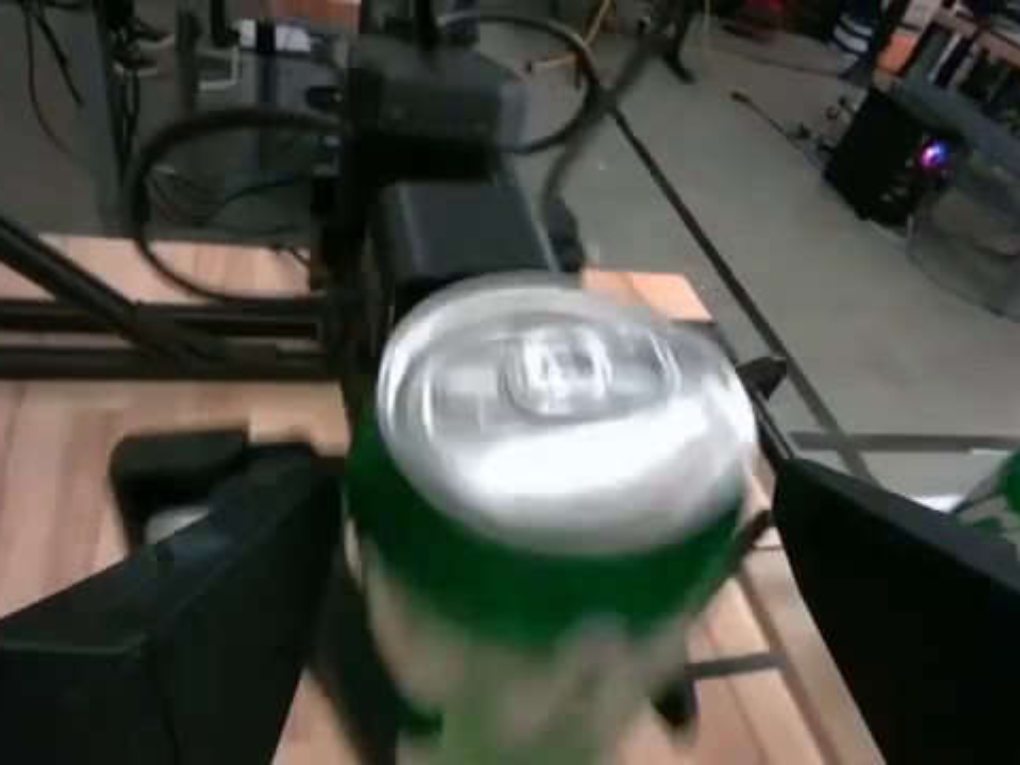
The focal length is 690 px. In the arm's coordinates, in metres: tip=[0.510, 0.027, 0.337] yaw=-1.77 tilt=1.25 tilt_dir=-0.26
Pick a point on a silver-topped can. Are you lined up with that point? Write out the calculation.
Silver-topped can: at (553, 449)
Where the gripper would land if it went straight down: (576, 493)
Error right in the picture ≈ -0.008 m
Error up in the picture ≈ -0.010 m (measured in the arm's xy plane; from this camera angle, the point appears above the landing spot)
Picture right, in the arm's axes = (cos(yaw), sin(yaw)) = (cos(-1.77), sin(-1.77)) = (-0.198, -0.980)
Picture up, in the arm's axes = (-sin(yaw), cos(yaw)) = (0.980, -0.198)
Move = error right × picture right + error up × picture up = -0.008 × (-0.198, -0.980) + (-0.010) × (0.980, -0.198) = (-0.008, 0.010) m
New position = tip + move = (0.510, 0.027) + (-0.008, 0.010) = (0.502, 0.037) m
Length of the move = √((-0.008)² + 0.010²) = 0.013 m
Lined up (within 0.02 m)? 0.013 < 0.02, so yes
